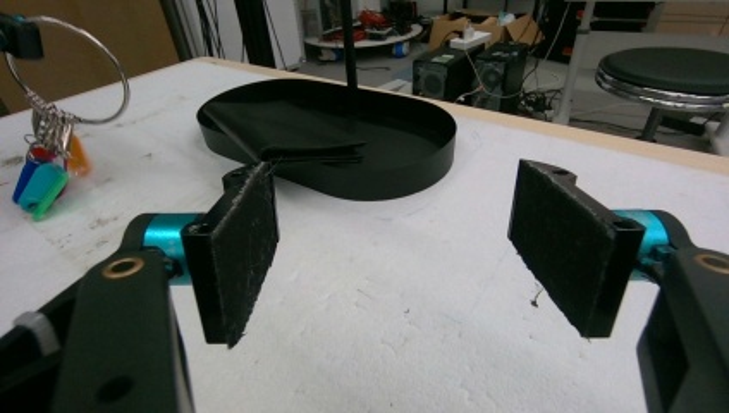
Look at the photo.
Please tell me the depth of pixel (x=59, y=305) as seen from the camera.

Looks like 2.6 inches.

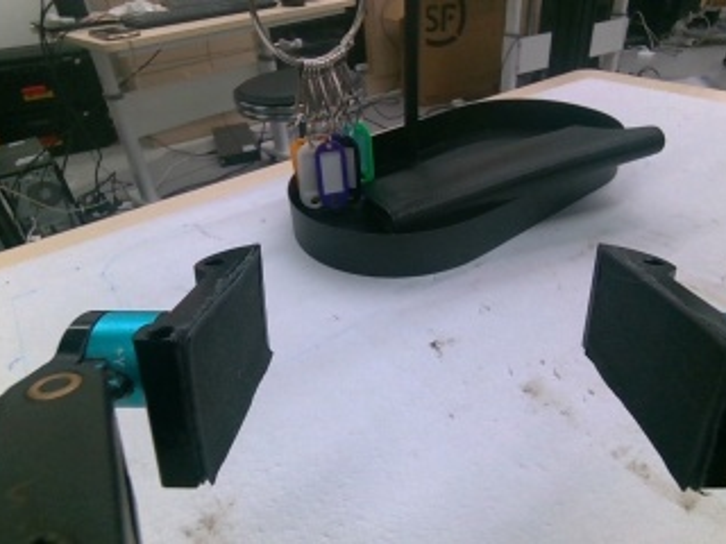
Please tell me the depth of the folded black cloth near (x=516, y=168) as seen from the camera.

Looks like 11.8 inches.

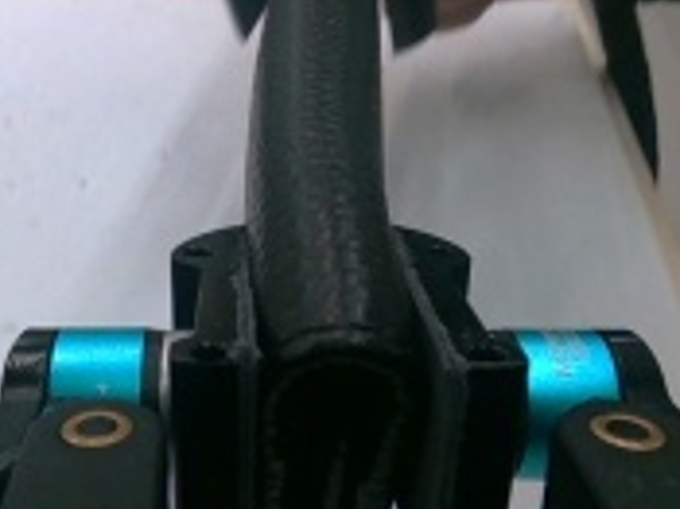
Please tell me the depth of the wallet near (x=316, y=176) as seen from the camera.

Looks like 3.9 inches.

